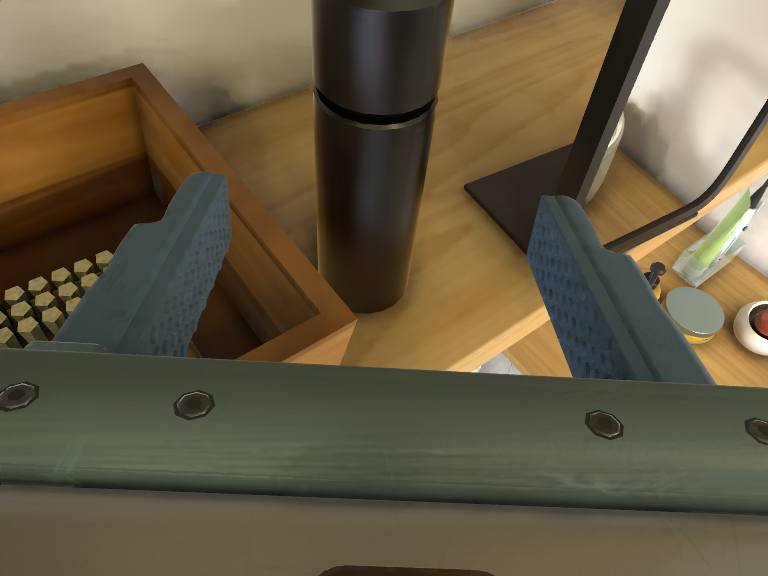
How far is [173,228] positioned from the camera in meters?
0.128

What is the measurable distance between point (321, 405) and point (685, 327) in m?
0.958

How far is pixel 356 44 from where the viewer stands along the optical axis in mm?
159

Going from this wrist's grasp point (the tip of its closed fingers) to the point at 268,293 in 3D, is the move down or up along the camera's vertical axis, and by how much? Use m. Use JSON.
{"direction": "down", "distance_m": 0.022}

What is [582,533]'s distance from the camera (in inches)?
2.35

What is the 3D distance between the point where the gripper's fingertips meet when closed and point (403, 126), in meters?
0.036

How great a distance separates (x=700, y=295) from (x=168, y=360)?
1022 millimetres

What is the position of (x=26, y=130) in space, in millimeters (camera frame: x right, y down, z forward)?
(-141, -62, 232)

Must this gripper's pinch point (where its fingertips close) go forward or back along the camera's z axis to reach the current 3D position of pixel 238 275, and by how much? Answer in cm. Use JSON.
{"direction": "forward", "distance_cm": 6.6}

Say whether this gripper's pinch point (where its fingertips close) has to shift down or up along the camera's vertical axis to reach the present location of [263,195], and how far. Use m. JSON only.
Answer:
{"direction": "up", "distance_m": 0.027}

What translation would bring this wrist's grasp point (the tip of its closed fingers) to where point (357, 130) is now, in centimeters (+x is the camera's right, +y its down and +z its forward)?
(-0.8, -2.9, 1.8)

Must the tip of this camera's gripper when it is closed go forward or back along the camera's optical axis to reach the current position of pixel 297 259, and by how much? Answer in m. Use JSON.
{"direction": "forward", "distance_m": 0.029}

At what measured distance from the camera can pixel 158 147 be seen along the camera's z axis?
25.2 centimetres

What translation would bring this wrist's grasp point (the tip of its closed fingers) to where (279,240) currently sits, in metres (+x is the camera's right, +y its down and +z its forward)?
(-0.035, 0.004, 0.033)

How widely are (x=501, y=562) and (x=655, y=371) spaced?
58 millimetres

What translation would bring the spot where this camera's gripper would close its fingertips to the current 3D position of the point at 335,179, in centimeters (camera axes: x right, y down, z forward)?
(-1.6, -1.7, 3.9)

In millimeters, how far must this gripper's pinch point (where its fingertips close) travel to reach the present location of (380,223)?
51

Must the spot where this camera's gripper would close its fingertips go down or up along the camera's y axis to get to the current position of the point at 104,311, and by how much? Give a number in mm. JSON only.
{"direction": "down", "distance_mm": 24}

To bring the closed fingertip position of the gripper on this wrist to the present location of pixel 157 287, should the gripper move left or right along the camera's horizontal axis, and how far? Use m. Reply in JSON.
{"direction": "left", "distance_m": 0.043}

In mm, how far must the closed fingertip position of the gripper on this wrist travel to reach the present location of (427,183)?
156
